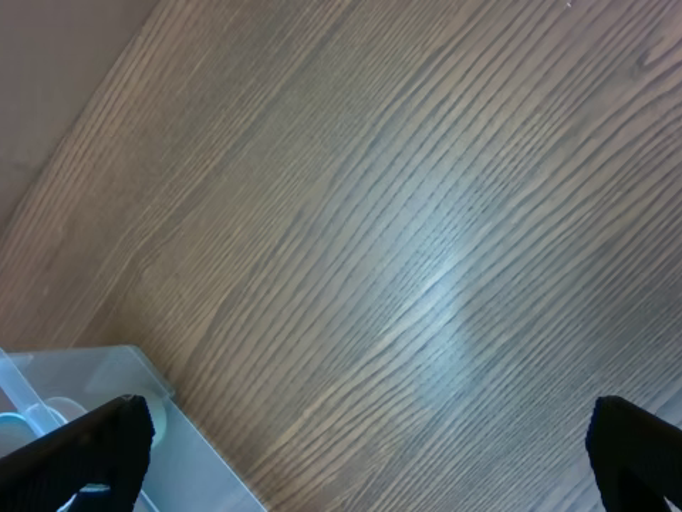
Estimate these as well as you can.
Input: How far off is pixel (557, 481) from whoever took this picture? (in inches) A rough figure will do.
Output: roughly 13 inches
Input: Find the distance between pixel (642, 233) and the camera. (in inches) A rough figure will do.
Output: roughly 12 inches
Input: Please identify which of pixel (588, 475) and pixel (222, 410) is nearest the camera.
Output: pixel (588, 475)
